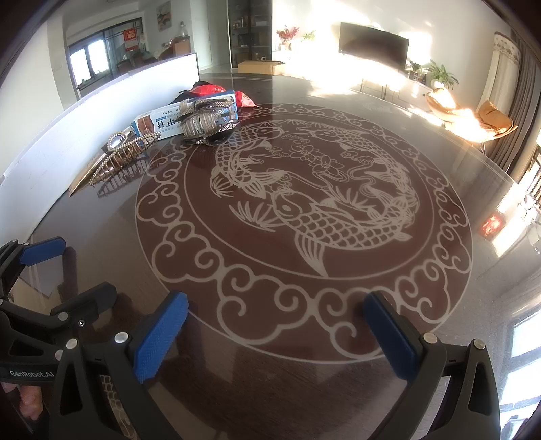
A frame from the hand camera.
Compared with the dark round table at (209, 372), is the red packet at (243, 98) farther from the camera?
yes
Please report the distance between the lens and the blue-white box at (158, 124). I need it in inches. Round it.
8 inches
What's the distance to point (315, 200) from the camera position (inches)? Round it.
6 inches
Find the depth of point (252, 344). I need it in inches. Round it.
4 inches
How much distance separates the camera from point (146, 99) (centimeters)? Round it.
24 centimeters
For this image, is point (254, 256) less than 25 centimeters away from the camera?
yes
